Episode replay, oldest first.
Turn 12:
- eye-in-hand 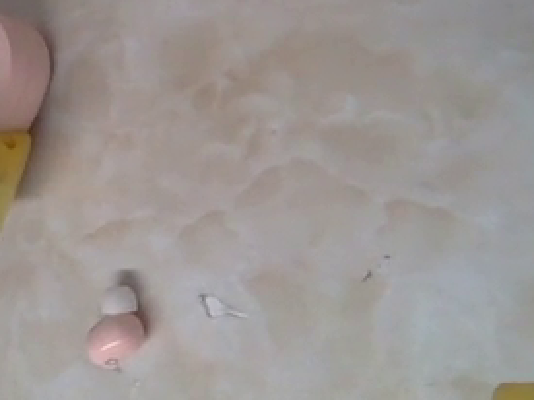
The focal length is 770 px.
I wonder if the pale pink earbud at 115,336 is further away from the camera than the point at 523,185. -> Yep.
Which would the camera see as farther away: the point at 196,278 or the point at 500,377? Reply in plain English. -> The point at 196,278.
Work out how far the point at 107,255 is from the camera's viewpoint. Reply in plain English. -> The camera is 26.7 cm from the point at 107,255.
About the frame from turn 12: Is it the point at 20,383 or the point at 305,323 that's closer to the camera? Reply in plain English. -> I'd say the point at 305,323.
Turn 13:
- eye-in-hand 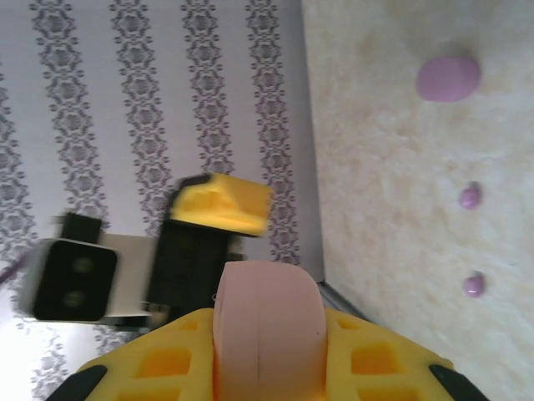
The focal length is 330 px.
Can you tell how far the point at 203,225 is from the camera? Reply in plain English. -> Its depth is about 19.2 cm.
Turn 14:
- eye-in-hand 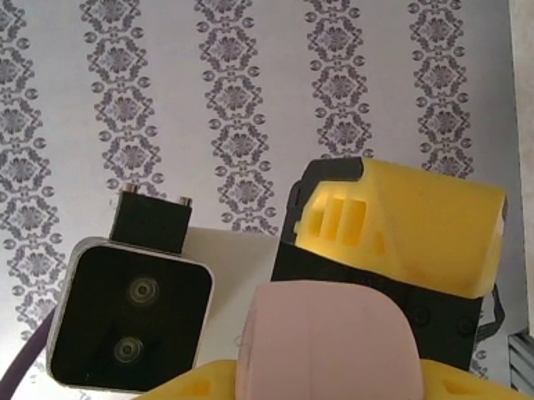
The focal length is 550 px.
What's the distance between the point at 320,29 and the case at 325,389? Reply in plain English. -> Straight line: 65.8 cm.
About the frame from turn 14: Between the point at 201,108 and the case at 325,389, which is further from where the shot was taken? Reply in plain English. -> The point at 201,108 is further.
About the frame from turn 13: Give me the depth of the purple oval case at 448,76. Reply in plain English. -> Roughly 30.2 cm from the viewpoint.
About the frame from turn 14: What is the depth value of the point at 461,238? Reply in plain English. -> About 12.0 cm.
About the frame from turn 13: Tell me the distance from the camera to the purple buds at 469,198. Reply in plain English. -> Around 31.8 cm.
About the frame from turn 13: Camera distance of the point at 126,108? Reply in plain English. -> It's 66.2 cm away.
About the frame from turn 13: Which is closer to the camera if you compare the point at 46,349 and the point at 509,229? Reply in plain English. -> It looks like the point at 509,229 is nearer.
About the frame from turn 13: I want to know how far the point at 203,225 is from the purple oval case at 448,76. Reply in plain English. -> It's about 26.7 cm.
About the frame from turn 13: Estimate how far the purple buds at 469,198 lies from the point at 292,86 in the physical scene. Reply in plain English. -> Around 51.4 cm.
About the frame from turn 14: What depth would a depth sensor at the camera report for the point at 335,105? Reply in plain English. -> Looks like 69.7 cm.
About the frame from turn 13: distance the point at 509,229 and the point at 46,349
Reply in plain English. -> ~83.0 cm
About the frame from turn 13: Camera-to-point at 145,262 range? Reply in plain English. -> Close to 21.6 cm.
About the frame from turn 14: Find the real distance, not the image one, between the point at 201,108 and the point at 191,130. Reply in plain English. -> That's roughly 3.1 cm.
